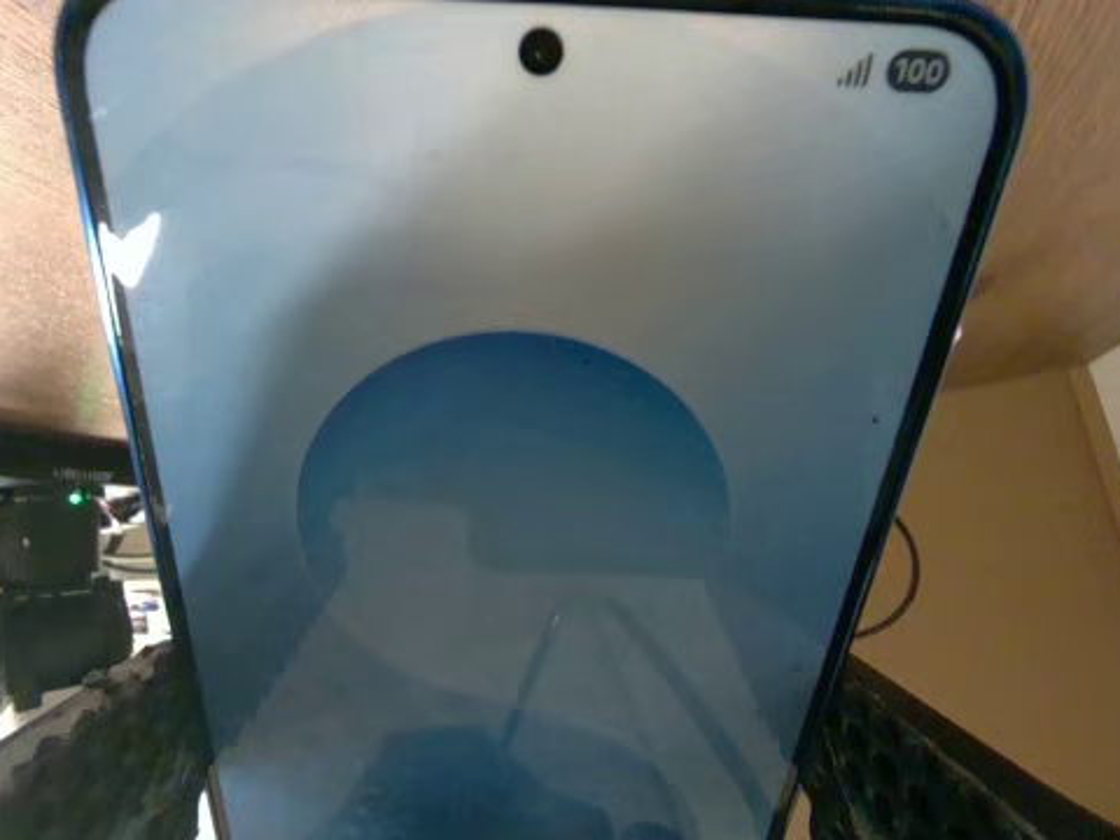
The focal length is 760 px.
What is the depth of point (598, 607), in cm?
8.1
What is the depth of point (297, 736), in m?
0.089
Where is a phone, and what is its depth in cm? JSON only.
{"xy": [535, 253], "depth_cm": 6.6}
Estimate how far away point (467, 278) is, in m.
0.067
